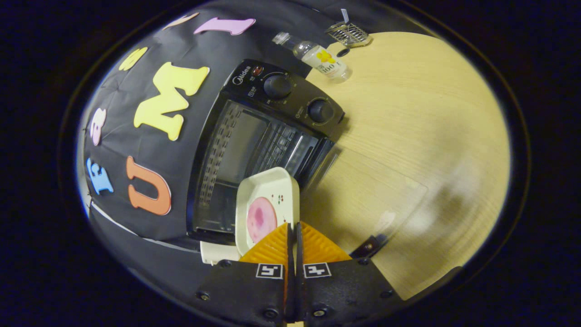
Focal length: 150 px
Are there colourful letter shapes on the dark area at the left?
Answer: Yes, several colourful letters are on the dark area at the left.
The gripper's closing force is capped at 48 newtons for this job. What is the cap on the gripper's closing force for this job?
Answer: The closing force is capped at 48 newtons.
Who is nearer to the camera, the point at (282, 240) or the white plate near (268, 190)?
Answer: Of the white plate near (268, 190) and the point at (282, 240), the one nearer the lens is the point at (282, 240).
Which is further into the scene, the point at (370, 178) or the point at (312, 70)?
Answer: Between the point at (370, 178) and the point at (312, 70), the more distant from the lens is the point at (312, 70).
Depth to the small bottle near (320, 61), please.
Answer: In camera coordinates, the small bottle near (320, 61) has a depth of 0.214 meters.
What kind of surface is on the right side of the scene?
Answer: A light wood-grain tabletop
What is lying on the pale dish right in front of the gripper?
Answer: A pink round item
